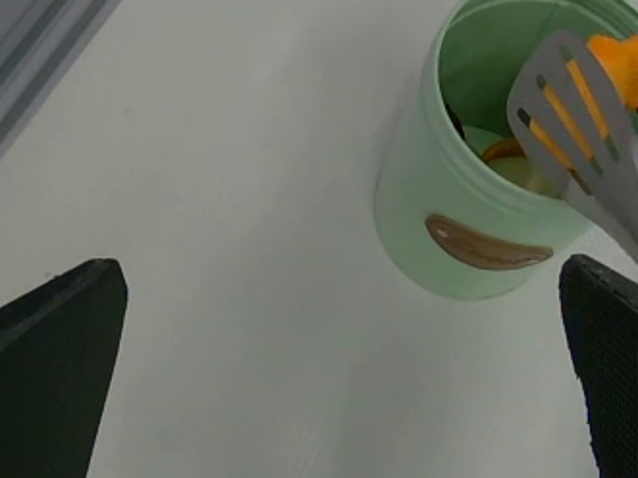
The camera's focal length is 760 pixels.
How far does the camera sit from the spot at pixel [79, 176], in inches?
Approx. 16.8 inches.
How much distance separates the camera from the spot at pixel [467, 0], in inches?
Approx. 12.0 inches.
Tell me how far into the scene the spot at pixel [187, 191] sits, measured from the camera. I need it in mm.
Approx. 429 millimetres.
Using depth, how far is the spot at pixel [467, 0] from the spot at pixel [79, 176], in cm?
Approx. 24.1 centimetres.
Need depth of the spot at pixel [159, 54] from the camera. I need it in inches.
Approx. 17.9 inches.
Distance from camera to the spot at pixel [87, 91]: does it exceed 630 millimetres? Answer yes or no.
No.
